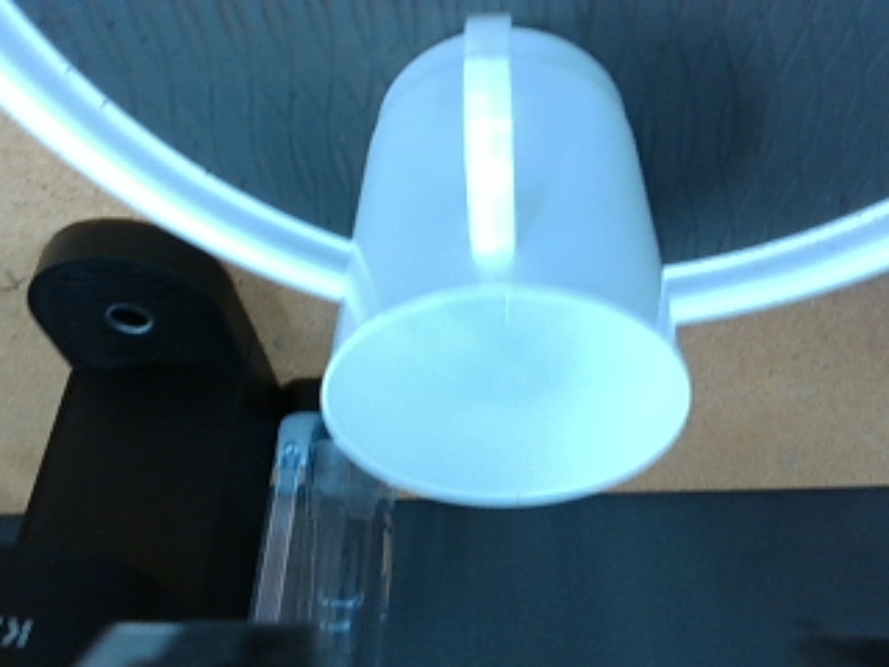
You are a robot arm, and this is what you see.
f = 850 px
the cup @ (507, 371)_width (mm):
64
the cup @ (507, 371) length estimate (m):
0.107
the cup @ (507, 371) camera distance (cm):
21.3
